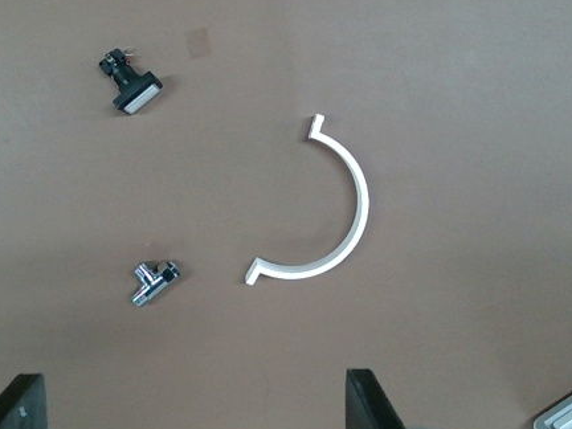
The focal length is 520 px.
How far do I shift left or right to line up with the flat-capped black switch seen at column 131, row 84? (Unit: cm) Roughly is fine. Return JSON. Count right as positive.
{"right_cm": -9}
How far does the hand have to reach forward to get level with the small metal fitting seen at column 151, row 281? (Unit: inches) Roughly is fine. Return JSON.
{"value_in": 15}
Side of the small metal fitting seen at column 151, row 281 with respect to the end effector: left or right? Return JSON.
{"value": "left"}
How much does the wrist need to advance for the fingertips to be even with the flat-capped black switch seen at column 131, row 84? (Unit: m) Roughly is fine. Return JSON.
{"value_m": 0.38}
